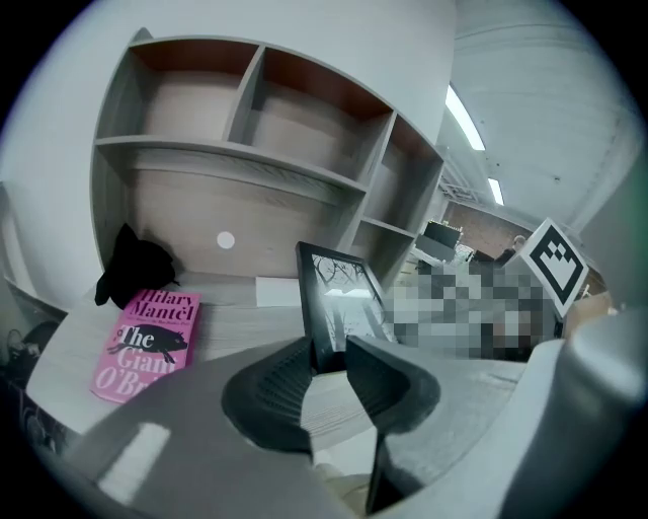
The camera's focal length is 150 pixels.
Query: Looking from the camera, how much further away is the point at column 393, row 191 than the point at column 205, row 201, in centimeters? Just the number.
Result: 19.1
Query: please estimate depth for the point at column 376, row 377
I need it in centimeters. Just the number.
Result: 7.4
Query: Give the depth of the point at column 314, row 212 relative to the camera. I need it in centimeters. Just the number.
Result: 43.3
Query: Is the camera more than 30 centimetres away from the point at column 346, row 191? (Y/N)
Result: Y
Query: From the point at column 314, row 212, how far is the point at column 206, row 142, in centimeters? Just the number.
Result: 31.1
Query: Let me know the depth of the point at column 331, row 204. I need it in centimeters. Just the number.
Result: 43.7
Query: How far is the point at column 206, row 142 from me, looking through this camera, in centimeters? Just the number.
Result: 17.3
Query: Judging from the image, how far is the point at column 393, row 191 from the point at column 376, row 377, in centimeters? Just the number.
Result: 57.5
